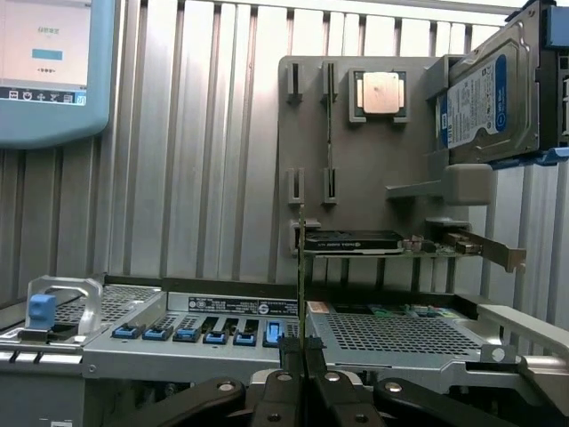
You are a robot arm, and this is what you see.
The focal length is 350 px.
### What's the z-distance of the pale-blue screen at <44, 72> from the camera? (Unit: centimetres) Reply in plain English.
The distance between the lens and the pale-blue screen at <44, 72> is 34.4 centimetres.

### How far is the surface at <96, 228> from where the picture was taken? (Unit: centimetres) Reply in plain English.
The distance from the camera to the surface at <96, 228> is 37.7 centimetres.

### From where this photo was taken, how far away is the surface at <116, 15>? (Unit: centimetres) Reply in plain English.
Measured from the camera, the surface at <116, 15> is 36.2 centimetres away.

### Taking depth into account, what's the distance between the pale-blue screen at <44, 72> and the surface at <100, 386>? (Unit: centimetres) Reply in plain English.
Measured point to point, the pale-blue screen at <44, 72> and the surface at <100, 386> are 30.2 centimetres apart.

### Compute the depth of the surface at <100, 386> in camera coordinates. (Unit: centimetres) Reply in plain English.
The surface at <100, 386> sits 23.8 centimetres from the camera.

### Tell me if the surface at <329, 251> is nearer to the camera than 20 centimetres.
nope

